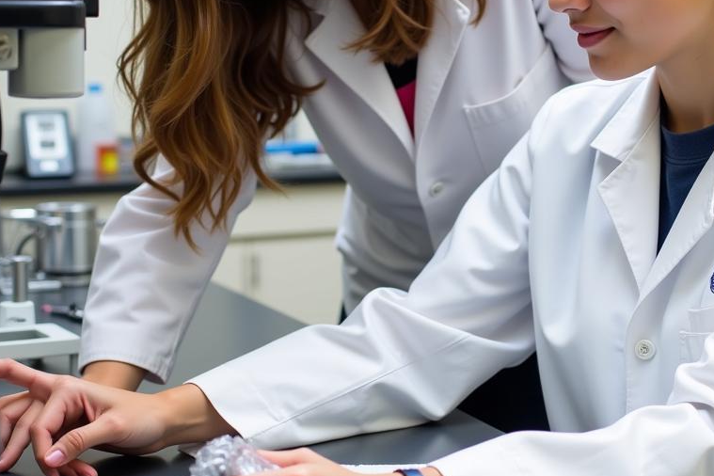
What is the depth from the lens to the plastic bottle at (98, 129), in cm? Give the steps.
Edges: (96, 83), (96, 175)
Actual size across the line of sight: about 27.9 cm
Size in the image = 175 - 83 = 92 px
Focal length: about 1200 px
Depth = focal length * actual size / size in the image = 1200 * 27.9 / 92 = 363.9 cm
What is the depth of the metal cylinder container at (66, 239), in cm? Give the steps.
Edges: (66, 202), (66, 276)
Actual size across the line of sight: about 14.1 cm
Size in the image = 276 - 202 = 74 px
Depth = focal length * actual size / size in the image = 1200 * 14.1 / 74 = 228.6 cm
